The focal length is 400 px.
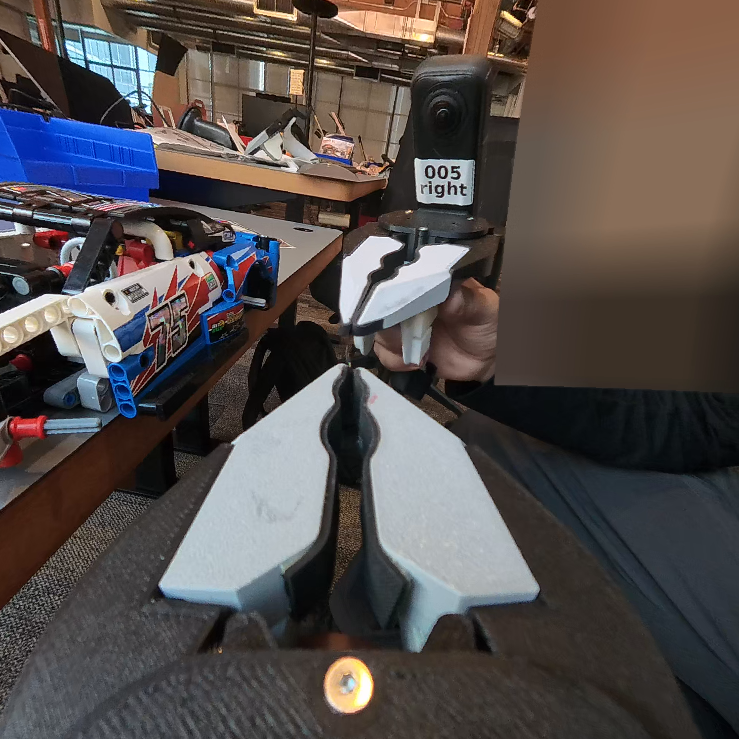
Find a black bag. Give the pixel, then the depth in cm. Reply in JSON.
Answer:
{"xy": [294, 365], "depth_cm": 92.6}

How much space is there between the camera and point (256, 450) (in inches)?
3.57

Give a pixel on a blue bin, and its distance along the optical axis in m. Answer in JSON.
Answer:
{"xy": [32, 144], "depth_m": 0.736}

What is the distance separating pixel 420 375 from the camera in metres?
0.302

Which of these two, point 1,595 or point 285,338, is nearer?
point 1,595

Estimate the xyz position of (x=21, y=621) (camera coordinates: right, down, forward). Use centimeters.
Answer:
(-62.9, 45.4, 64.9)

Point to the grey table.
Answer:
(304, 241)

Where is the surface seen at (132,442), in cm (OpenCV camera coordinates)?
(-10.4, 3.2, 16.7)

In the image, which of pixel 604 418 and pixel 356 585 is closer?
pixel 604 418

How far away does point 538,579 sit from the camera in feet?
0.211

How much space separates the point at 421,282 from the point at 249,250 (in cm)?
11.6

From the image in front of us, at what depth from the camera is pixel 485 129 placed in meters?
0.251

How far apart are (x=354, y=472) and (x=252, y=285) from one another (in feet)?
2.902

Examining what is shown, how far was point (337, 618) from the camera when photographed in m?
0.703

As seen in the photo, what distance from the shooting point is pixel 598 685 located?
51 millimetres

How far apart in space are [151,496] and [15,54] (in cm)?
98.5

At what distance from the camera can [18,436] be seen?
0.115 metres

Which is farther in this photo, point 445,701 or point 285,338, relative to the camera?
point 285,338

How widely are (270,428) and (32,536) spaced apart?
0.310ft

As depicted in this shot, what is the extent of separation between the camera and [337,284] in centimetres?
129.5
